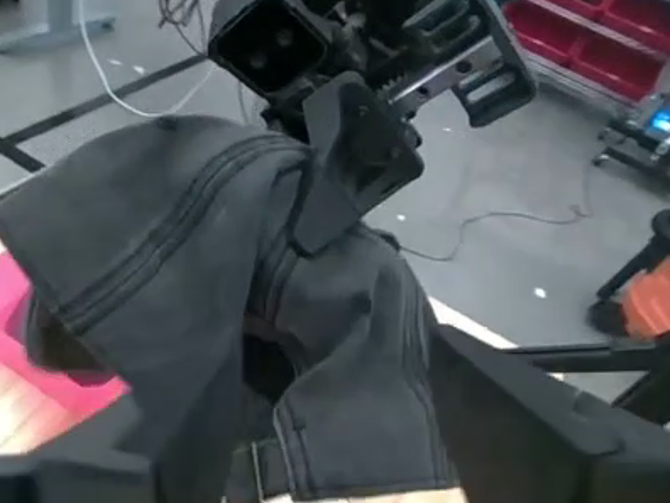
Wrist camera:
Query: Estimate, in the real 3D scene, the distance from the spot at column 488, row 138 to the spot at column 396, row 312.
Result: Straight line: 343.3 centimetres.
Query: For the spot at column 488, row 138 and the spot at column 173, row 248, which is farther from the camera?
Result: I'd go with the spot at column 488, row 138.
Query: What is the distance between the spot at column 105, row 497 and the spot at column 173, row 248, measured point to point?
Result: Just about 16.2 centimetres.
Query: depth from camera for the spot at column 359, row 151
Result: Roughly 24.5 centimetres.
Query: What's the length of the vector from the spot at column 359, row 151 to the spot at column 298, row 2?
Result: My estimate is 7.3 centimetres.
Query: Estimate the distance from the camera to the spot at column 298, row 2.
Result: Around 24.7 centimetres.
